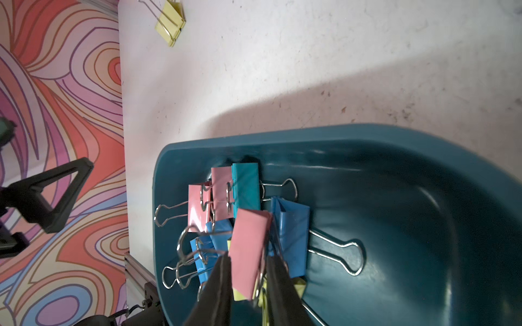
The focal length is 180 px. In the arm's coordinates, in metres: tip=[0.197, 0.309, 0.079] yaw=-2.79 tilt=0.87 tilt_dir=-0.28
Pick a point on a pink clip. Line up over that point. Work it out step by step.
Pink clip: at (252, 221)
Spot straight below the gripper: (310, 234)
Gap right in the picture: about -0.018 m
Gap up in the picture: about 0.015 m
Picture right, in the arm's axes = (cos(yaw), sin(yaw)) = (cos(-2.79), sin(-2.79)) = (-0.939, -0.344)
Picture up, in the arm's axes = (-sin(yaw), cos(yaw)) = (0.344, -0.939)
Move = gap right * picture right + gap up * picture up = -0.018 * (-0.939, -0.344) + 0.015 * (0.344, -0.939) = (0.022, -0.008) m
Target = tip + move = (0.197, 0.309) + (0.022, -0.008) = (0.219, 0.301) m
Distance to move = sqrt(0.022^2 + (-0.008)^2) = 0.023 m
Lined up before moving (within 0.02 m)? 0.023 >= 0.02, so no
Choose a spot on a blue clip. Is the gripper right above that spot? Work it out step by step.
Blue clip: at (245, 171)
Spot straight below the gripper: (310, 234)
Gap right in the picture: about -0.058 m
Gap up in the picture: about 0.043 m
Picture right, in the arm's axes = (cos(yaw), sin(yaw)) = (cos(-2.79), sin(-2.79)) = (-0.939, -0.344)
Picture up, in the arm's axes = (-sin(yaw), cos(yaw)) = (0.344, -0.939)
Move = gap right * picture right + gap up * picture up = -0.058 * (-0.939, -0.344) + 0.043 * (0.344, -0.939) = (0.069, -0.020) m
Target = tip + move = (0.197, 0.309) + (0.069, -0.020) = (0.266, 0.289) m
Distance to move = sqrt(0.069^2 + (-0.020)^2) = 0.072 m
Lined up (within 0.02 m)? 0.072 >= 0.02, so no
